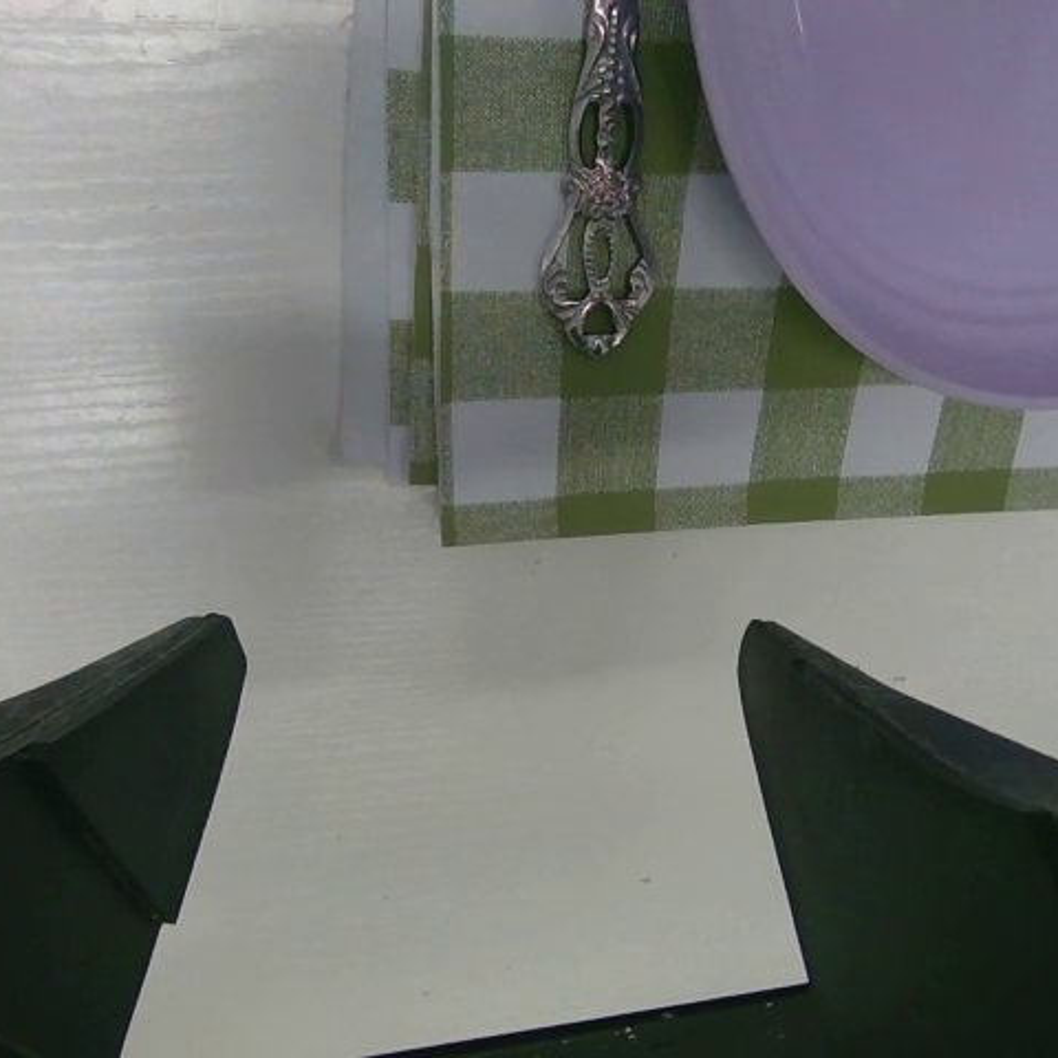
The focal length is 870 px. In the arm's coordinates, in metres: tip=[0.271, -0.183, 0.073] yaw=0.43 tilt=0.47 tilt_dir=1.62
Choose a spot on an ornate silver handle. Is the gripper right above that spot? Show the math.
Ornate silver handle: pixel (602, 186)
Where the gripper would land: (448, 497)
Error right in the image: about 0.033 m
Error up in the image: about 0.067 m
Image right, in the arm's axes = (cos(yaw), sin(yaw)) = (cos(0.43), sin(0.43)) = (0.909, 0.417)
Image up, in the arm's axes = (-sin(yaw), cos(yaw)) = (-0.417, 0.909)
Move = error right * image right + error up * image up = 0.033 * (0.909, 0.417) + 0.067 * (-0.417, 0.909) = (0.002, 0.075) m
Target = tip + move = (0.271, -0.183) + (0.002, 0.075) = (0.273, -0.108) m
Length of the move = sqrt(0.002^2 + 0.075^2) = 0.075 m
Lined up (within 0.02 m)? 0.075 >= 0.02, so no
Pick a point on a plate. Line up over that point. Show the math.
Plate: pixel (970, 175)
Where the gripper would land: (448, 497)
Error right in the image: about 0.114 m
Error up in the image: about 0.070 m
Image right, in the arm's axes = (cos(yaw), sin(yaw)) = (cos(0.43), sin(0.43)) = (0.909, 0.417)
Image up, in the arm's axes = (-sin(yaw), cos(yaw)) = (-0.417, 0.909)
Move = error right * image right + error up * image up = 0.114 * (0.909, 0.417) + 0.070 * (-0.417, 0.909) = (0.074, 0.111) m
Target = tip + move = (0.271, -0.183) + (0.074, 0.111) = (0.345, -0.072) m
Length of the move = sqrt(0.074^2 + 0.111^2) = 0.133 m
Lined up before moving (within 0.02 m)? 0.133 >= 0.02, so no
